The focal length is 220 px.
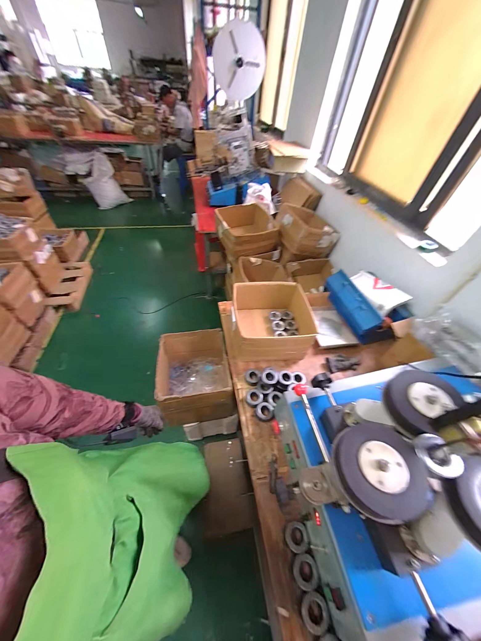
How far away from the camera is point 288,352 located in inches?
36.21

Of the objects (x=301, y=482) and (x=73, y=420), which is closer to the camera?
(x=73, y=420)

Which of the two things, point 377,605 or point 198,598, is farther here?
point 198,598

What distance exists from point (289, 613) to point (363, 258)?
1.437 m

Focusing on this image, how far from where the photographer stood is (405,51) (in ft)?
3.314

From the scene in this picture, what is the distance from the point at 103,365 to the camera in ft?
5.687

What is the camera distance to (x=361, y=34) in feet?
3.908

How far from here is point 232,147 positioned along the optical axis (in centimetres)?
174.4

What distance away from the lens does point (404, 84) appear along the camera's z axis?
1086mm

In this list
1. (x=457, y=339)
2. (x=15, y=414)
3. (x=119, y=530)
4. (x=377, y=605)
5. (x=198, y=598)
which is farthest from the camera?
(x=198, y=598)

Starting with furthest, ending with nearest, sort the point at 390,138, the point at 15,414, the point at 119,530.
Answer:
the point at 390,138 → the point at 119,530 → the point at 15,414

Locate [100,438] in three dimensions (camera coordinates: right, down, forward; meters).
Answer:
(-0.314, 0.265, 0.494)

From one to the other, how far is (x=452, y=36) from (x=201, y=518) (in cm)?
253.0

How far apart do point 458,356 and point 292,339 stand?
572 mm

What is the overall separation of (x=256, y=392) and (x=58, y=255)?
7.360ft

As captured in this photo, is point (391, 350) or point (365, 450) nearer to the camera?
point (365, 450)

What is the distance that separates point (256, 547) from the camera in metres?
0.999

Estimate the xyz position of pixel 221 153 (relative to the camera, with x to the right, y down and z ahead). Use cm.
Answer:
(-15.5, -139.4, 183.6)

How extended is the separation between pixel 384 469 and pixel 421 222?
1.180 m

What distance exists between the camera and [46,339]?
65.86 inches

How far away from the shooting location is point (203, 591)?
930mm

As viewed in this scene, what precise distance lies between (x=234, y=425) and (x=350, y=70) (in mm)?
2189

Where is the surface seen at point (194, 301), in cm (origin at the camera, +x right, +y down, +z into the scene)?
(-41.6, -16.8, 199.0)
